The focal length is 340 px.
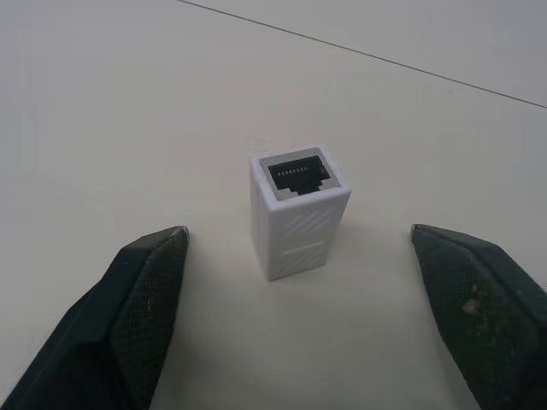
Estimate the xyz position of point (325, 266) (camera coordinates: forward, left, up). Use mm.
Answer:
(111, -17, -20)

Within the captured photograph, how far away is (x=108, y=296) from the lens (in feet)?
0.198

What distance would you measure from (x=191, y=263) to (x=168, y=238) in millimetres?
23

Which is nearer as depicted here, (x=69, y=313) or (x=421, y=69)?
(x=69, y=313)

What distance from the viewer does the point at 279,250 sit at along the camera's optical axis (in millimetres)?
95

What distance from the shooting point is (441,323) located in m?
0.083

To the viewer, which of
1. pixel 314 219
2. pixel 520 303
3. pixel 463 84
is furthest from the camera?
pixel 463 84

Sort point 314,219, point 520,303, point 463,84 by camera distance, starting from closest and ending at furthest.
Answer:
point 520,303 < point 314,219 < point 463,84

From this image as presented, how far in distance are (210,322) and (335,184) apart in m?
0.053

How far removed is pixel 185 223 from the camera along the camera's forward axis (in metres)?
0.116

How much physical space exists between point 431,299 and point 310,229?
0.121 ft

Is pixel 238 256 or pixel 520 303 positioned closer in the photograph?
pixel 520 303

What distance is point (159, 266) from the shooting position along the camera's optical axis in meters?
0.077

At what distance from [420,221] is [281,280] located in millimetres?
55

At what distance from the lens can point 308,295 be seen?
0.105 m

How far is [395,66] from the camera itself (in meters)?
0.185

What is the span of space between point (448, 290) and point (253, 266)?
5.7 centimetres

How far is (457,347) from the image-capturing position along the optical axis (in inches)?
2.94

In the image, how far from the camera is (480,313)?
0.220ft

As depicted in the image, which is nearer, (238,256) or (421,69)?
(238,256)

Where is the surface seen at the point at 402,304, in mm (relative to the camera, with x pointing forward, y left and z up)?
(104, -40, -31)

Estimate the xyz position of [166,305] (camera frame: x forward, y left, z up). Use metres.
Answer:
(0.080, 0.026, -0.024)

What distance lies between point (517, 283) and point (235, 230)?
80 mm
